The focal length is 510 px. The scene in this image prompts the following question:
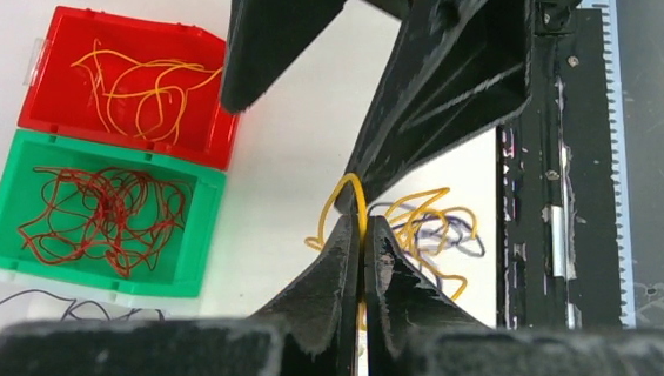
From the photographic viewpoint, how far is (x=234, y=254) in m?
0.520

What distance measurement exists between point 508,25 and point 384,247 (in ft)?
0.288

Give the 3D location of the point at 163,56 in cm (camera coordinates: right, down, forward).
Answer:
(-17.0, -13.3, 52.1)

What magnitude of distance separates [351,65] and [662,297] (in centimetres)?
39.1

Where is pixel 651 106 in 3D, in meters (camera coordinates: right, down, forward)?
(0.337, -0.086, 0.506)

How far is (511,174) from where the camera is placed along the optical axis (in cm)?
50.9

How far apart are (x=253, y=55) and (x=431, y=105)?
8.2 cm

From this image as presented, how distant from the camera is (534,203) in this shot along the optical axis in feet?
1.654

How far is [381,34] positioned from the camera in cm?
53.7

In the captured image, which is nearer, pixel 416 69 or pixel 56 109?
pixel 416 69

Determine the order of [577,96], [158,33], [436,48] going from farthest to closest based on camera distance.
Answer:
1. [577,96]
2. [158,33]
3. [436,48]

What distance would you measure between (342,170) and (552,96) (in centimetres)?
23.5

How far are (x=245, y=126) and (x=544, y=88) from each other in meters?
0.317

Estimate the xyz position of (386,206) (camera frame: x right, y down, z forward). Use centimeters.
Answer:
(5.5, 1.8, 51.5)

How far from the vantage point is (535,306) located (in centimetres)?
49.2

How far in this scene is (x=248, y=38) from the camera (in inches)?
7.94

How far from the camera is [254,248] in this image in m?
0.519

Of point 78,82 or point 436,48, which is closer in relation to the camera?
point 436,48

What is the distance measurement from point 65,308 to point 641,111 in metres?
0.616

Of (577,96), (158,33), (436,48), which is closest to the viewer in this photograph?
(436,48)

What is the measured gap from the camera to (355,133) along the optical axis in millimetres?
526

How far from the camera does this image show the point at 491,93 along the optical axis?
7.13 inches
